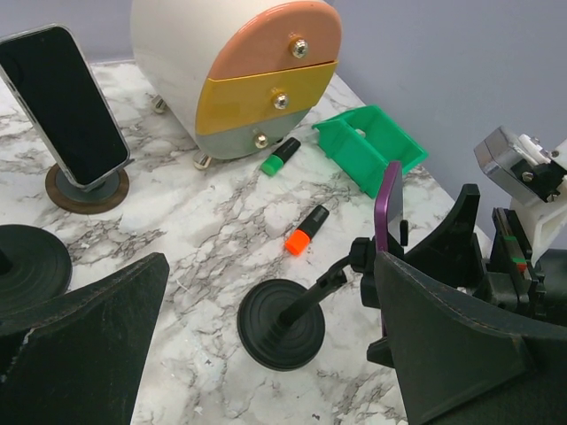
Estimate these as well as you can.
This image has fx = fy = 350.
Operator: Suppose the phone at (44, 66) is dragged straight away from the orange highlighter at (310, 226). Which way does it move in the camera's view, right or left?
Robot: Left.
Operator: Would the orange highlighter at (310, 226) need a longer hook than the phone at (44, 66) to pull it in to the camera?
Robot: Yes.
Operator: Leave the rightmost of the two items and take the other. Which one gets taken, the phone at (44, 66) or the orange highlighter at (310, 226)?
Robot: The phone.
